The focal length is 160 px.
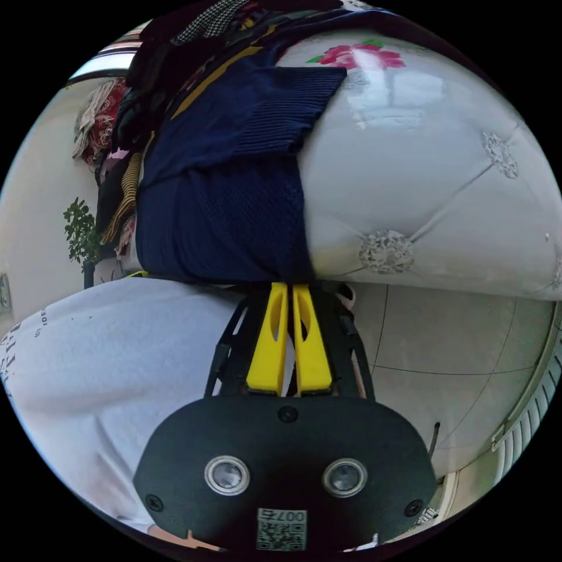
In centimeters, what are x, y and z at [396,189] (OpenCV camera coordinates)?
(6.1, -5.2, 6.6)

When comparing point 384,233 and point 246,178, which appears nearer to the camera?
point 384,233

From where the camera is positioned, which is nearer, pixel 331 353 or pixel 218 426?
pixel 218 426

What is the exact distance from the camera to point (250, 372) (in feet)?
0.206

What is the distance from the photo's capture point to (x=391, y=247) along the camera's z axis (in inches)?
3.22

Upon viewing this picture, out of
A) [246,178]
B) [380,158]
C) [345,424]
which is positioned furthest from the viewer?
[246,178]

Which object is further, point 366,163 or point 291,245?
point 291,245

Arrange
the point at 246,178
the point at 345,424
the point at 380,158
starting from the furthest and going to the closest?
the point at 246,178 > the point at 380,158 > the point at 345,424

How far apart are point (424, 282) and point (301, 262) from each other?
0.091 m

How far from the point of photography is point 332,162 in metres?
0.079

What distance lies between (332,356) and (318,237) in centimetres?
7.2

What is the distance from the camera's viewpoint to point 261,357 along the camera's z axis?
0.225 ft

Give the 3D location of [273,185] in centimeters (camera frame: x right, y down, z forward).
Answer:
(-0.6, -6.9, 9.9)

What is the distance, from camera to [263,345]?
0.243 feet

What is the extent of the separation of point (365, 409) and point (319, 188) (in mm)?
111

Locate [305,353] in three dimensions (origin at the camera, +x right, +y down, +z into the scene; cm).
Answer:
(1.1, 3.0, 7.0)

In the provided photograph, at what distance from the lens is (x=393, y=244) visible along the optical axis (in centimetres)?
8.0

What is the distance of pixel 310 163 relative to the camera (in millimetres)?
86

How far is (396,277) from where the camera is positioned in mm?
97

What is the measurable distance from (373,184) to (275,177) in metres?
0.063

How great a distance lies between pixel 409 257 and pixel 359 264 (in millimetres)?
33

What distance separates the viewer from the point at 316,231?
0.101 m
